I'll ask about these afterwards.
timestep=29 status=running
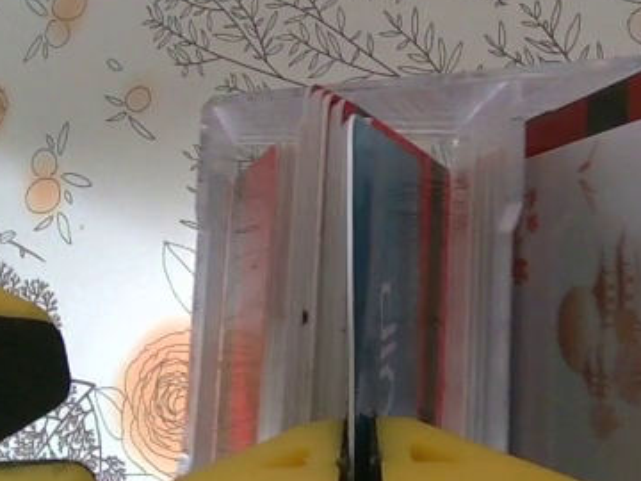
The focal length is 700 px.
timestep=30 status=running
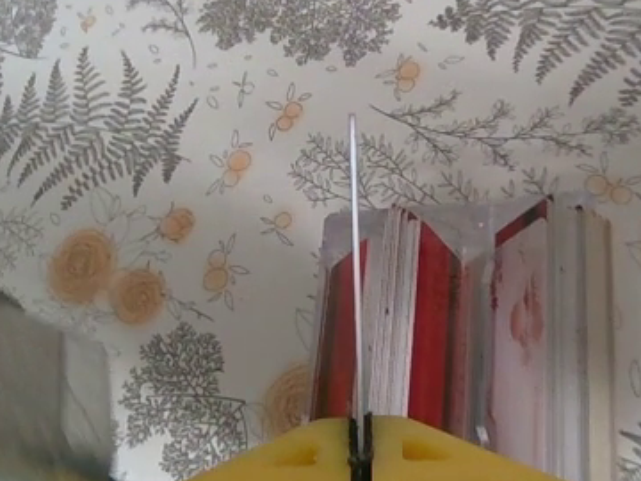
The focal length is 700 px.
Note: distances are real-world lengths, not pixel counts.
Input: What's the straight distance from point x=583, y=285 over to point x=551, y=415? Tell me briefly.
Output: Estimated: 0.038 metres.
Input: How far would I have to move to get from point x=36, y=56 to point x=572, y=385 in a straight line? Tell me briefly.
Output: Roughly 0.376 metres.
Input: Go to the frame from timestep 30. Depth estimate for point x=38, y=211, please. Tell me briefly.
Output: About 0.389 metres from the camera.
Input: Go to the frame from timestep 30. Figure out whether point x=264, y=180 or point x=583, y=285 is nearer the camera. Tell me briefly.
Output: Point x=583, y=285.
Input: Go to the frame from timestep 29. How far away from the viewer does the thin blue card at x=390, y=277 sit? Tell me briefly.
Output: Somewhere near 0.102 metres.
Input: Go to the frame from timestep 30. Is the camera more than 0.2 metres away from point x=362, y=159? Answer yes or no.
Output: Yes.
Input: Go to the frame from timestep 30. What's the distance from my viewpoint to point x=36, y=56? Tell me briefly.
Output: 0.432 metres.
